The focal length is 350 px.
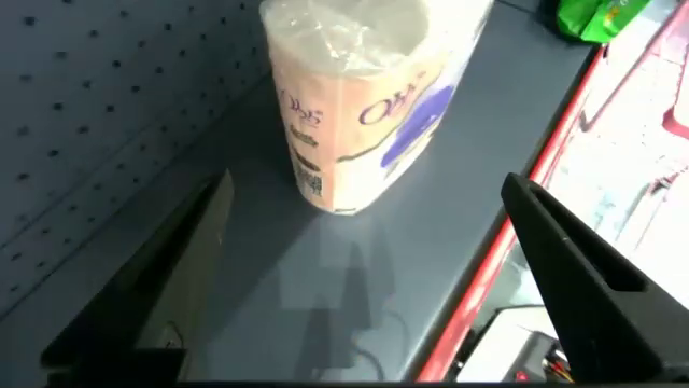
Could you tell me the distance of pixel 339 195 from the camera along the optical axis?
0.274m

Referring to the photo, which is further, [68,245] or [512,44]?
[512,44]

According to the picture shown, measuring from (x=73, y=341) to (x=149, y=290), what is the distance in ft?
0.052

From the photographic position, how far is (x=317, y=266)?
0.996ft

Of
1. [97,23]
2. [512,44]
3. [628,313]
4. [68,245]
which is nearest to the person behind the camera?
[628,313]

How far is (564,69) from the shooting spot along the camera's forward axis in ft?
1.255

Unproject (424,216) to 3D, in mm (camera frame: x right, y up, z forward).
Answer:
(74, -14, 317)

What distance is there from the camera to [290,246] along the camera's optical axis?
31.3 cm

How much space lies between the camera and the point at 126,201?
337 mm

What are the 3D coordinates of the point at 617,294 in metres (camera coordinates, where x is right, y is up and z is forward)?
(0.060, -0.020, 0.076)

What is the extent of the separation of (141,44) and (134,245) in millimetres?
173

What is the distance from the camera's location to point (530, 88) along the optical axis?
370mm

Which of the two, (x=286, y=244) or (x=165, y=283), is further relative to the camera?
(x=286, y=244)

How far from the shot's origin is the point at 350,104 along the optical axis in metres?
0.169

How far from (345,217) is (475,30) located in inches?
7.15

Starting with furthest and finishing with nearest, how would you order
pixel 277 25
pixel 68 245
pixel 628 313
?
pixel 68 245, pixel 277 25, pixel 628 313

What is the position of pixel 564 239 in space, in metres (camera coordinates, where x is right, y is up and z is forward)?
(0.058, -0.010, 0.092)

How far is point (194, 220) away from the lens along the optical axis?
0.101 metres

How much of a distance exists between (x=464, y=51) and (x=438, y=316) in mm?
198

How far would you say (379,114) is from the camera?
7.28 inches

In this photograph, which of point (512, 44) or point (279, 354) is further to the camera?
point (512, 44)

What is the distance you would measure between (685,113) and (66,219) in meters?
0.909

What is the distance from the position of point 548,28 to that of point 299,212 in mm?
365
